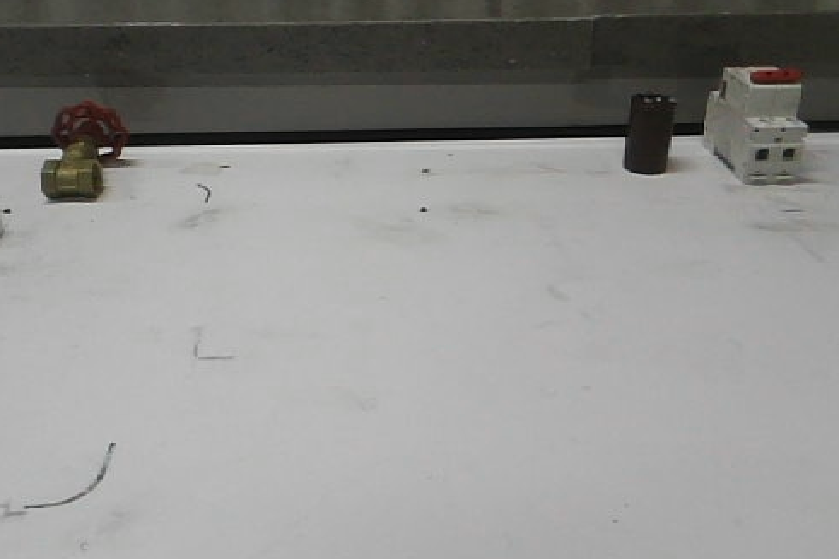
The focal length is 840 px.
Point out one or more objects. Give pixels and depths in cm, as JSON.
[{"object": "brass valve red handwheel", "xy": [82, 127], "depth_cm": 60.2}, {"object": "dark brown pipe coupling", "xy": [650, 134], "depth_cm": 57.7}]
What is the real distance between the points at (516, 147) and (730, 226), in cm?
17.8
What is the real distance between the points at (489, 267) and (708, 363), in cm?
13.1
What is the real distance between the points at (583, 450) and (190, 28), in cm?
42.2
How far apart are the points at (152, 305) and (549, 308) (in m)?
0.210
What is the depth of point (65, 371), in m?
0.396
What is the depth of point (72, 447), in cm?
34.9
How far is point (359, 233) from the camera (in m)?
0.523
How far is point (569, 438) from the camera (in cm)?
35.0
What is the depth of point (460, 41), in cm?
62.0
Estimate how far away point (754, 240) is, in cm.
50.7
